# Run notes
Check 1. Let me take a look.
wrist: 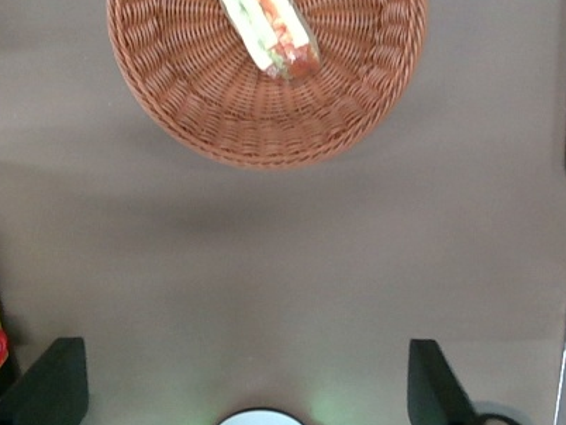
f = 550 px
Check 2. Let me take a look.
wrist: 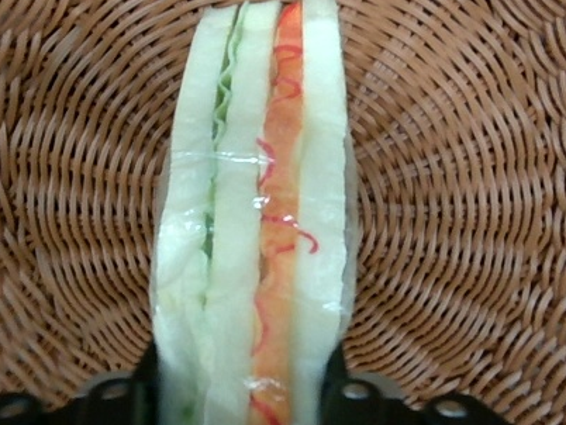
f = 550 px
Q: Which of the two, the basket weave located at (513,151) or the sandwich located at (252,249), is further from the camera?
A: the basket weave
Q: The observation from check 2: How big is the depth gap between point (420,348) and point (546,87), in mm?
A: 40 millimetres
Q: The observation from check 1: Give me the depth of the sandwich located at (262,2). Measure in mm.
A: 446 millimetres
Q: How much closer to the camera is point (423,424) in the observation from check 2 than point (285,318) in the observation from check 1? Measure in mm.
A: 571 millimetres
